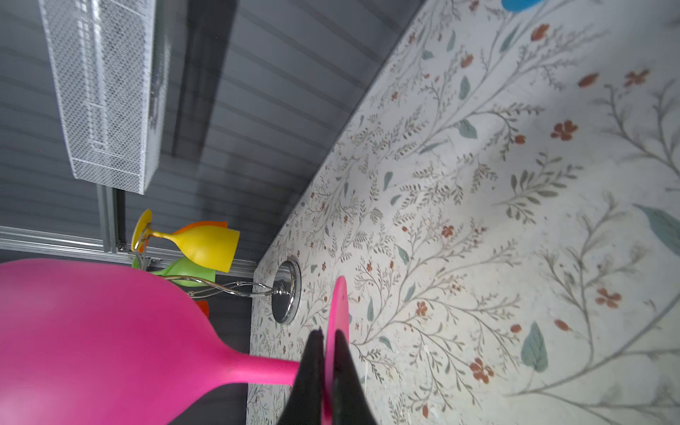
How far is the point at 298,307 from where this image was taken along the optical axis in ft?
1.814

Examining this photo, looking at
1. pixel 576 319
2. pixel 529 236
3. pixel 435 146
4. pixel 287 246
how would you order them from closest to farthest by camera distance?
pixel 576 319, pixel 529 236, pixel 435 146, pixel 287 246

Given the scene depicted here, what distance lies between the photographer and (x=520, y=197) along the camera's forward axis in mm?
218

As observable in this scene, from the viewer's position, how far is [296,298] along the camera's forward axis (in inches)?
21.99

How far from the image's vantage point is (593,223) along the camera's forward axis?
0.175 metres

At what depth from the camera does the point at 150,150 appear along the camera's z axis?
449mm

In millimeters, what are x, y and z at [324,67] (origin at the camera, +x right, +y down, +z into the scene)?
(-7, -268, 486)

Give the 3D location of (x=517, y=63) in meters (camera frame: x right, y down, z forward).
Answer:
(0.197, -0.139, 0.246)

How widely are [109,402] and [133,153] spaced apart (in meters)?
0.454

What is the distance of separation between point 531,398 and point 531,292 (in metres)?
0.074

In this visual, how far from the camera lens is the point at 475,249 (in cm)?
24.3

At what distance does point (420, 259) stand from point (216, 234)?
0.374 m

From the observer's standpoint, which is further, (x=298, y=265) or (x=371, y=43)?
(x=298, y=265)

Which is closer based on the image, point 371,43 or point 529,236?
point 529,236

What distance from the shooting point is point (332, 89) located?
1.714ft

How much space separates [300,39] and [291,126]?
0.565 feet

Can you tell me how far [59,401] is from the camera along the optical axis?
0.079 meters

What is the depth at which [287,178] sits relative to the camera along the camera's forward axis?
0.690m

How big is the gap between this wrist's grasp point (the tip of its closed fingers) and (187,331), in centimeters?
5.5

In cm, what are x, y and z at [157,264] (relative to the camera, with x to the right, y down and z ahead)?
(-59.0, 18.6, 82.8)

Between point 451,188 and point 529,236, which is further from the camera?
point 451,188

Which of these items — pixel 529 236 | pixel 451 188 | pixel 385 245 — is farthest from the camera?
pixel 385 245

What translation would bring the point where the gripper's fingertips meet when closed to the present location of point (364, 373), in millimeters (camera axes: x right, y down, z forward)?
(54, 169, 240)

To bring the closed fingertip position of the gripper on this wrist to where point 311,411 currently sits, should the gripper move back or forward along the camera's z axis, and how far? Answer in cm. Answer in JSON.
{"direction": "back", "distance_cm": 3.7}

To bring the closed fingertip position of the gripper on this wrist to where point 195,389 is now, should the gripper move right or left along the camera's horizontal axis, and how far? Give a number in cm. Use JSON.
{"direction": "left", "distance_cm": 5.0}

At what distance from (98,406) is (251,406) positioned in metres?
0.751

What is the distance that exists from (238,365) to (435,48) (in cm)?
42.7
